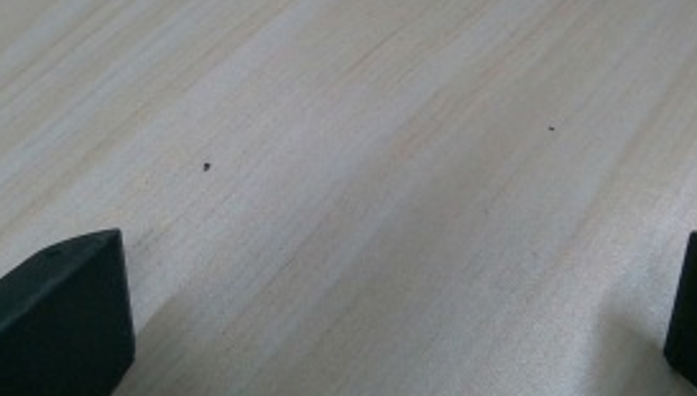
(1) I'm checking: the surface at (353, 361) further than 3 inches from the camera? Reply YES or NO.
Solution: YES
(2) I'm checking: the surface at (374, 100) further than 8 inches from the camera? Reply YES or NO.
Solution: NO
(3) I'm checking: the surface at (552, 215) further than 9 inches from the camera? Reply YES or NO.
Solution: NO
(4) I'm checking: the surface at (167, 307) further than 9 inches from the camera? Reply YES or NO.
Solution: NO
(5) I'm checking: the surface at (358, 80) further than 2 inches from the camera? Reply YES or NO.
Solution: YES
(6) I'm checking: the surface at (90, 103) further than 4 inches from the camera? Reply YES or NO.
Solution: YES
